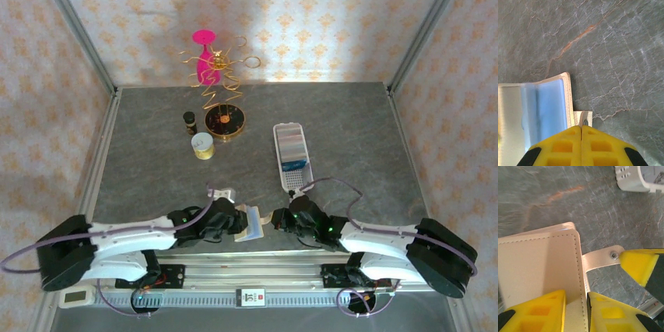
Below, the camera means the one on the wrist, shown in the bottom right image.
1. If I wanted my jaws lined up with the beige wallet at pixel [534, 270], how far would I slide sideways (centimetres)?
2.8 centimetres to the left to line up with the beige wallet at pixel [534, 270].
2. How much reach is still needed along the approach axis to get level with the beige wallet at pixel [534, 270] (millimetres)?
Estimated 8 millimetres.
